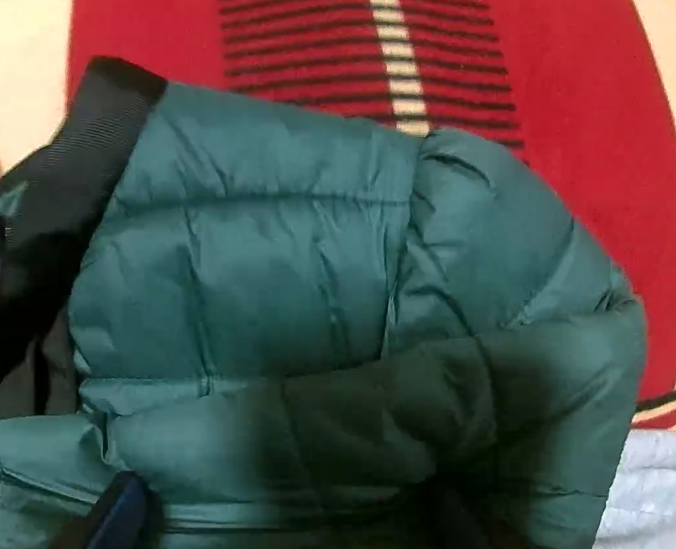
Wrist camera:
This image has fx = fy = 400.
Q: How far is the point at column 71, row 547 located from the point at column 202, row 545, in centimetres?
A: 3.8
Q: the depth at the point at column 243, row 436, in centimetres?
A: 8.4
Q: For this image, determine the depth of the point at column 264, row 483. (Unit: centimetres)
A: 8.4
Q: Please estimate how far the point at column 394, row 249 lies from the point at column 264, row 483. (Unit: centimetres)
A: 6.7
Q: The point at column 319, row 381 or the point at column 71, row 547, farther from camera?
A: point at column 319, row 381
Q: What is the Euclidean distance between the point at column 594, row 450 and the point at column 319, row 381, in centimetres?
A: 7.7
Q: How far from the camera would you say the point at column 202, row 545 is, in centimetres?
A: 8.1
